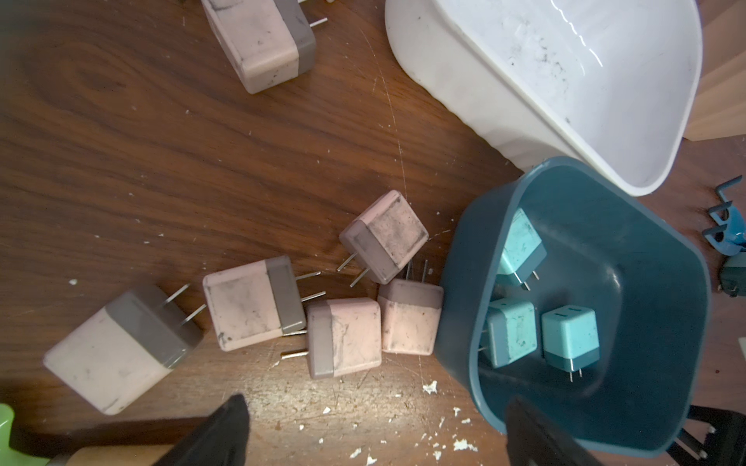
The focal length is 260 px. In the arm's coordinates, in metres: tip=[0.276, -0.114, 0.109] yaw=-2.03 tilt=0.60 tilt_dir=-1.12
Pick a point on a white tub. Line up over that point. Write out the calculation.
White tub: pixel (573, 78)
Where the gripper would land: (331, 338)
Gap right in the picture ≈ 0.233 m
Gap up in the picture ≈ 0.196 m
Picture right, in the arm's axes = (cos(yaw), sin(yaw)) = (cos(-2.03), sin(-2.03)) = (-0.443, -0.896)
Picture up, in the arm's axes = (-sin(yaw), cos(yaw)) = (0.896, -0.443)
Move = gap right · picture right + gap up · picture up = 0.233 · (-0.443, -0.896) + 0.196 · (0.896, -0.443) = (0.072, -0.296) m
Target = tip + move = (0.276, -0.114) + (0.072, -0.296) = (0.348, -0.410) m
Distance to move = √(0.072² + (-0.296)²) = 0.305 m
Lined up before moving (within 0.02 m)? 0.305 ≥ 0.02, so no
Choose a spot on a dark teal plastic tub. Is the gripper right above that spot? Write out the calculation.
Dark teal plastic tub: pixel (620, 266)
Where the gripper would land: (331, 338)
Gap right in the picture ≈ 0.289 m
Gap up in the picture ≈ 0.029 m
Picture right, in the arm's axes = (cos(yaw), sin(yaw)) = (cos(-2.03), sin(-2.03)) = (-0.443, -0.896)
Picture up, in the arm's axes = (-sin(yaw), cos(yaw)) = (0.896, -0.443)
Move = gap right · picture right + gap up · picture up = 0.289 · (-0.443, -0.896) + 0.029 · (0.896, -0.443) = (-0.102, -0.272) m
Target = tip + move = (0.276, -0.114) + (-0.102, -0.272) = (0.174, -0.386) m
Distance to move = √((-0.102)² + (-0.272)²) = 0.290 m
Lined up (within 0.02 m)? 0.290 ≥ 0.02, so no
